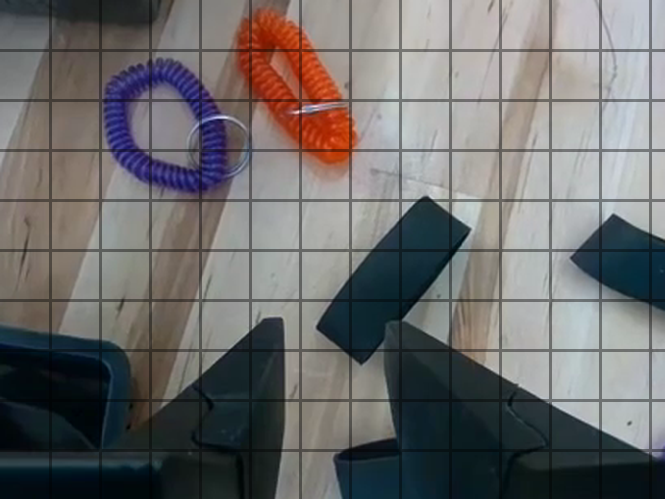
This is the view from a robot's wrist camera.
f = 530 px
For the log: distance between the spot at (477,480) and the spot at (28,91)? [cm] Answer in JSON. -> {"value_cm": 20.6}
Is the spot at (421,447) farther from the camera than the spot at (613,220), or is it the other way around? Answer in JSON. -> {"value": "spot at (613,220)"}
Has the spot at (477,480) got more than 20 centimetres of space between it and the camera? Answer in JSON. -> {"value": false}
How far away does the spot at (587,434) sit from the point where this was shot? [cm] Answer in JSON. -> {"value_cm": 6.5}
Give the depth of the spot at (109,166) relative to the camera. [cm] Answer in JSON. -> {"value_cm": 19.0}
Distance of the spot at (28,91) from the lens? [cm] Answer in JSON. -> {"value_cm": 19.4}
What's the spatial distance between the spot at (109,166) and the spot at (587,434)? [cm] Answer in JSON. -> {"value_cm": 17.7}
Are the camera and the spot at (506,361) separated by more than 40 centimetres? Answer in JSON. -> {"value": false}
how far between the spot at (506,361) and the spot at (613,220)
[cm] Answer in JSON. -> {"value_cm": 5.7}
